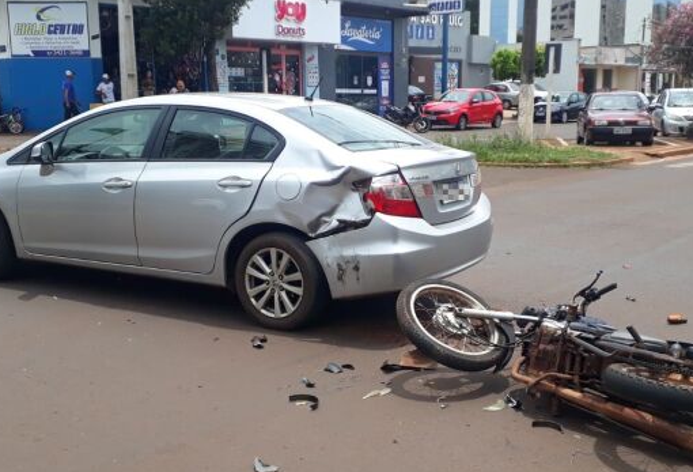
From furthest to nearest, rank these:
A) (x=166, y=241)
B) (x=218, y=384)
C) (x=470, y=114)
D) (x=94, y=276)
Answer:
1. (x=470, y=114)
2. (x=94, y=276)
3. (x=166, y=241)
4. (x=218, y=384)

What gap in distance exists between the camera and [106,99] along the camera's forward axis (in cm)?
2584

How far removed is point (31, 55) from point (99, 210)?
22162 mm

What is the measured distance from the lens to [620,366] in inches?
171

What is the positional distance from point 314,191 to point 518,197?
331 inches

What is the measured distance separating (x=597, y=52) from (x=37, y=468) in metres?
69.7

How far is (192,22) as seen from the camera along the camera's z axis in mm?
27401

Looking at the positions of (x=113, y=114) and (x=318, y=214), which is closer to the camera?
(x=318, y=214)

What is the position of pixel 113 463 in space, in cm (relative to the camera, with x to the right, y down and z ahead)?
(-108, 105, 420)

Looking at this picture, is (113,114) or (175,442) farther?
(113,114)

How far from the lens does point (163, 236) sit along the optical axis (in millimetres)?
6641

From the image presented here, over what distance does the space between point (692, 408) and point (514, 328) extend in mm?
1336

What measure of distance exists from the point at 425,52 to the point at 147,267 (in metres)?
44.6

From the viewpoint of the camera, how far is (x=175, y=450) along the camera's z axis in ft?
14.2

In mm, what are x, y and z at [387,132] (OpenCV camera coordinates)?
(318, -786, 6963)

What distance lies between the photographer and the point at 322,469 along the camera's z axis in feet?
13.5

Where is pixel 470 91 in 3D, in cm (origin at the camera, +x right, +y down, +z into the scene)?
(471, -544, 3448)

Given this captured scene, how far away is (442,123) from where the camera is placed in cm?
3414

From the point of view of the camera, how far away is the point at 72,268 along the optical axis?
8329mm

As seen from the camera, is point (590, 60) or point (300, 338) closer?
point (300, 338)

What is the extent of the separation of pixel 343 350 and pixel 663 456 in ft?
7.44

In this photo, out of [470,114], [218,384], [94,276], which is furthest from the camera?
[470,114]

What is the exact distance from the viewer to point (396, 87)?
3951 cm
